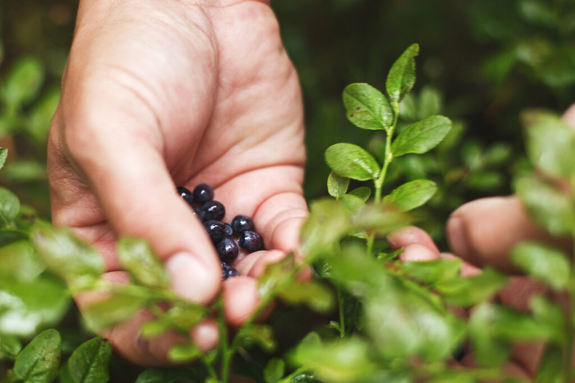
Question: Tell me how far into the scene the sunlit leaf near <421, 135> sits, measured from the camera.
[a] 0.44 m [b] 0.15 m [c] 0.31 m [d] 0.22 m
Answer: d

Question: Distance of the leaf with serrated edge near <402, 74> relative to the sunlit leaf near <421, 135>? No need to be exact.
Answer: 0.02 m

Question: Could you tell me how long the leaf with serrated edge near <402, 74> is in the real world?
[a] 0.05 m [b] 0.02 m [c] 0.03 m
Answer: b

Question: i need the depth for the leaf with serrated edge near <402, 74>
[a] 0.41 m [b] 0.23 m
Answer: b

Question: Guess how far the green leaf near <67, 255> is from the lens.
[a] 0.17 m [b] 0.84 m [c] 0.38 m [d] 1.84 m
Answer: a

